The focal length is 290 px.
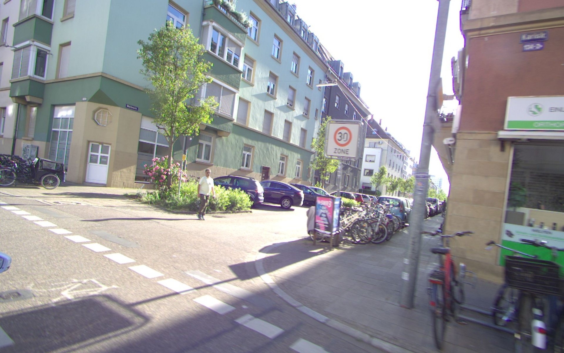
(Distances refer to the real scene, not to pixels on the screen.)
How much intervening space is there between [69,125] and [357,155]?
52.8 ft

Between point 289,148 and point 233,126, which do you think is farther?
point 289,148

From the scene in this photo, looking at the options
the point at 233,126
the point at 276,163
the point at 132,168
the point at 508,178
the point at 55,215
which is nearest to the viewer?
the point at 508,178

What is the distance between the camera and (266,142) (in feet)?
84.6

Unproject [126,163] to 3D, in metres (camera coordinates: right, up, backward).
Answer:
(-8.27, 1.08, -15.26)

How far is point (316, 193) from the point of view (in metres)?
23.3

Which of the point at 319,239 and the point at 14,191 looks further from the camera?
the point at 14,191

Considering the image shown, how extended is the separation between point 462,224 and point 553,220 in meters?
1.62

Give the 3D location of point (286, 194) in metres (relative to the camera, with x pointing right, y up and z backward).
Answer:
(0.23, -0.59, -17.99)

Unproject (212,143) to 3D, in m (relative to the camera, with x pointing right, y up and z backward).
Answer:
(-5.00, 2.78, -20.59)

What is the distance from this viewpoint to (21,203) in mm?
7915

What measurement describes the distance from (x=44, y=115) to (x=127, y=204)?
38.0 feet

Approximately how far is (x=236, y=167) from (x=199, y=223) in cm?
1418

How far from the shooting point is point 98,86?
13.9 meters

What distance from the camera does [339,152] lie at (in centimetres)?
735

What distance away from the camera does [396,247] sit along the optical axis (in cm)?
833

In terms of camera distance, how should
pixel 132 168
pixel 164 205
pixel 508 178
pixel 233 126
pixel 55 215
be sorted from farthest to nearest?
1. pixel 233 126
2. pixel 132 168
3. pixel 164 205
4. pixel 55 215
5. pixel 508 178

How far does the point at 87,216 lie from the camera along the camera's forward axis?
24.0 feet

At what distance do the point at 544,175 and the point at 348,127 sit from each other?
6.24m

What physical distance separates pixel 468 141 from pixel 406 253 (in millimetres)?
3064

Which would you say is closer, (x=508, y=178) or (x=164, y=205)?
(x=508, y=178)

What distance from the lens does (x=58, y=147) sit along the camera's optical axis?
16.2 metres

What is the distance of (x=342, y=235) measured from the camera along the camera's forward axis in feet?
27.0
